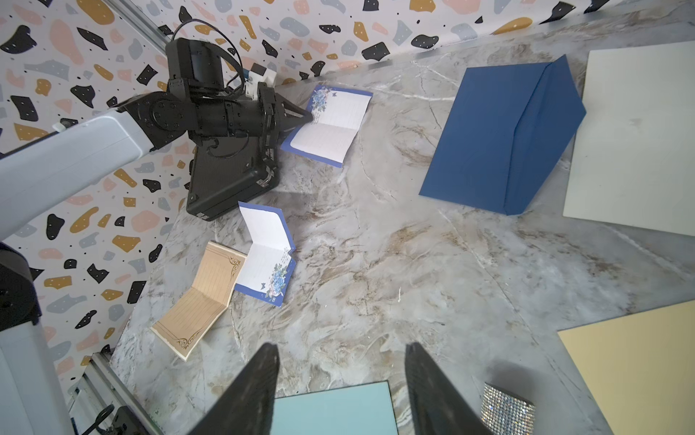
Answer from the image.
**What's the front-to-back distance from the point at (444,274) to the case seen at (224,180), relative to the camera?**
0.187 meters.

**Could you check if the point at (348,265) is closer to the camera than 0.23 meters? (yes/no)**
No.

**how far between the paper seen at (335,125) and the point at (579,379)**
0.464 meters.

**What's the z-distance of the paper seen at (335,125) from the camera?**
0.485 meters.

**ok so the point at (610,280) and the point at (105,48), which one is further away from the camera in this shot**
The point at (105,48).

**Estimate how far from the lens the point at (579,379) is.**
0.219 meters.

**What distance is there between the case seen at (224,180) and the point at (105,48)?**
0.437 meters.

